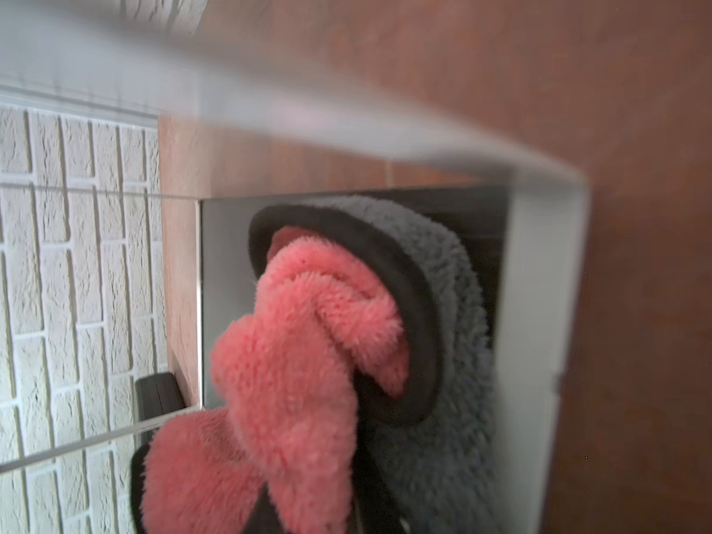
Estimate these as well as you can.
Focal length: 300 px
Looking at this photo, what's the depth of the surface at (172, 333)? Reply in plain English. It's roughly 0.536 meters from the lens.
Find the distance between the surface at (14, 282) and the surface at (135, 220). Reply in plain English. Close to 0.236 meters.
how far away is the surface at (135, 220) from the camera in this shot
Reply in plain English. That's 0.648 meters.
which one closer to camera, the surface at (301, 31) or the surface at (14, 282)? Reply in plain English. Closer: the surface at (301, 31)
quick q: the surface at (367, 29) farther from cam than the surface at (330, 338)? Write 1 for yes and 0 for no. 1
i need the depth for the surface at (113, 285)
Reply in plain English. The surface at (113, 285) sits about 0.617 meters away.
Tell me how far it is between the surface at (367, 29) and the surface at (330, 338). Reply in plain English. 0.100 meters
